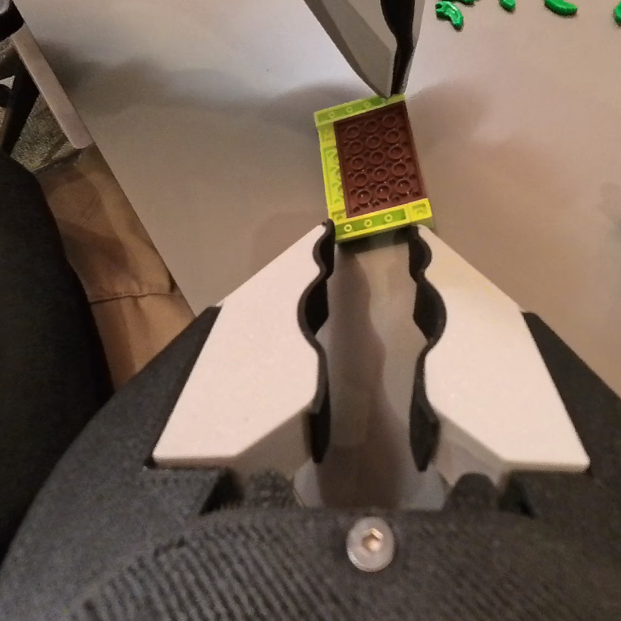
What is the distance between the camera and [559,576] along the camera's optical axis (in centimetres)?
4.7

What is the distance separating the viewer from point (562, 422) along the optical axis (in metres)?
0.07

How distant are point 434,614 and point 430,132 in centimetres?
16.4

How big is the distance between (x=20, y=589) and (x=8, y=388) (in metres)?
0.12

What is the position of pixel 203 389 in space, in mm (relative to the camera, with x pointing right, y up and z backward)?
(-18, -13, -80)

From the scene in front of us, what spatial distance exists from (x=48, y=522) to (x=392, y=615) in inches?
1.88

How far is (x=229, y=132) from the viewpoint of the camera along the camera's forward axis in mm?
199

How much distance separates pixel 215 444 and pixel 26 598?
0.03m

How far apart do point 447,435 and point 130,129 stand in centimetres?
22.5

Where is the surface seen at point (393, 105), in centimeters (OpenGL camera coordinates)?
(3.6, 8.7, -15.8)

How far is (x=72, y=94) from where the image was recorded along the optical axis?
245mm

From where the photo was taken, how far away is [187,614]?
51 mm

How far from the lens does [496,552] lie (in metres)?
0.05

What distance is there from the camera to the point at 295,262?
0.11m

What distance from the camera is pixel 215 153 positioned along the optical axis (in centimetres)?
19.8

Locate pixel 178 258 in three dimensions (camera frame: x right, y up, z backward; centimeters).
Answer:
(-5.6, 2.5, -18.9)

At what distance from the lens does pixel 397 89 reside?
0.508ft
